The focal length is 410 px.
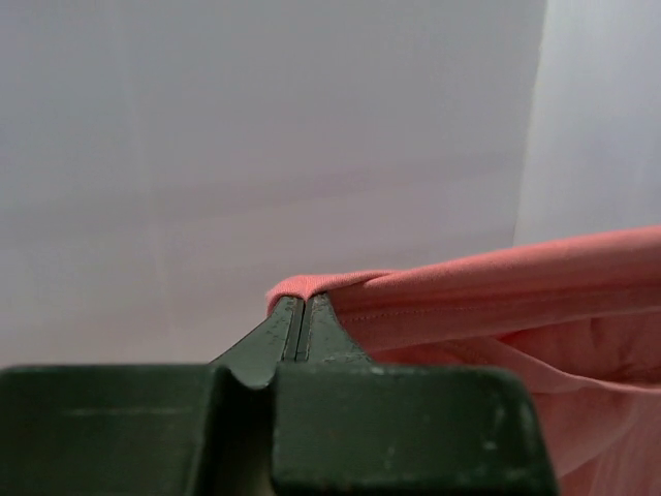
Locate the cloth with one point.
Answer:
(485, 289)

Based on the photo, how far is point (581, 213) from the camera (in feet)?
2.797

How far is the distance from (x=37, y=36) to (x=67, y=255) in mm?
300

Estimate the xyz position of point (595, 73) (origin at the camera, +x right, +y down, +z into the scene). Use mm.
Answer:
(530, -345, 778)

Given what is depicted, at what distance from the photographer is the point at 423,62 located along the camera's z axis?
749 millimetres

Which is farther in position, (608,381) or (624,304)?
(608,381)

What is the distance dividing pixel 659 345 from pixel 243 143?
0.597 meters

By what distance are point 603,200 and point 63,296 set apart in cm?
100.3

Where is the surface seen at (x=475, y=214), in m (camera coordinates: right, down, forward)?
(0.353, -0.086, 0.933)

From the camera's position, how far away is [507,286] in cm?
17.1

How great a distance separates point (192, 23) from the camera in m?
0.584

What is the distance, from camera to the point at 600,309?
187 millimetres

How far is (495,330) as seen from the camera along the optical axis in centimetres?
17.9

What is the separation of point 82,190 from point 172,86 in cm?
20.5

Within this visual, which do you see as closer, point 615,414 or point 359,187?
point 615,414

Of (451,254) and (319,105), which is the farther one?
(451,254)

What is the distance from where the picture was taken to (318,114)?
2.310 ft

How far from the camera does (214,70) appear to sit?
616 mm
